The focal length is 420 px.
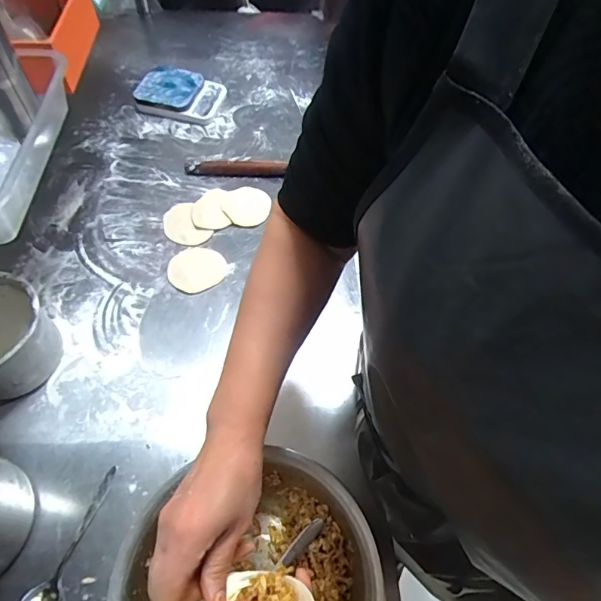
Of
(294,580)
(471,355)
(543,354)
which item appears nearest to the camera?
(543,354)

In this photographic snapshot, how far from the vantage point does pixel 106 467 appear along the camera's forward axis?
1.868 feet

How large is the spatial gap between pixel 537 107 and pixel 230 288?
0.60 metres

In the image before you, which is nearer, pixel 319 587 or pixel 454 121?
pixel 454 121

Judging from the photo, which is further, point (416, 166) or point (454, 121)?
point (416, 166)

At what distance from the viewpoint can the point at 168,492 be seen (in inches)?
18.84

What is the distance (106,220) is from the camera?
2.599 feet

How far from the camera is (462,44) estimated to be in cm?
17.6

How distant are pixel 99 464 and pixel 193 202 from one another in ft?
1.62

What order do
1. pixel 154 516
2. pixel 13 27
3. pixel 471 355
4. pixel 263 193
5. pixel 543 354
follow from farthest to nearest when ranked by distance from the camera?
pixel 263 193 → pixel 13 27 → pixel 154 516 → pixel 471 355 → pixel 543 354

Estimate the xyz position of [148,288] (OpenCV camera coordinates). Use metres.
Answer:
(-0.259, -0.021, 0.724)

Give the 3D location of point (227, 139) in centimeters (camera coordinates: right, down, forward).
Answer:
(-15.8, -35.0, 92.3)

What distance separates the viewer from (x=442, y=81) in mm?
184

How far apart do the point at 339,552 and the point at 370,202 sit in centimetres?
41.7

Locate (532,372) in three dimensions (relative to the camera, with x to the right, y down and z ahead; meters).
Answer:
(0.105, 0.033, 0.192)

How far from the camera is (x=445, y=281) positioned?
0.22 m

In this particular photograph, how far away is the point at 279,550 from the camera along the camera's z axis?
52.1cm

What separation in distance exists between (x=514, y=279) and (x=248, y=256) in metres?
0.61

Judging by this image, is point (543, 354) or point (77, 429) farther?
point (77, 429)

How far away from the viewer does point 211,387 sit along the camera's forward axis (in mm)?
645

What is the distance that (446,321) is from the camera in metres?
0.22

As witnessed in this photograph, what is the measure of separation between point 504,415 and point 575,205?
0.10m

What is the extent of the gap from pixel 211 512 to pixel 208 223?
0.57 m
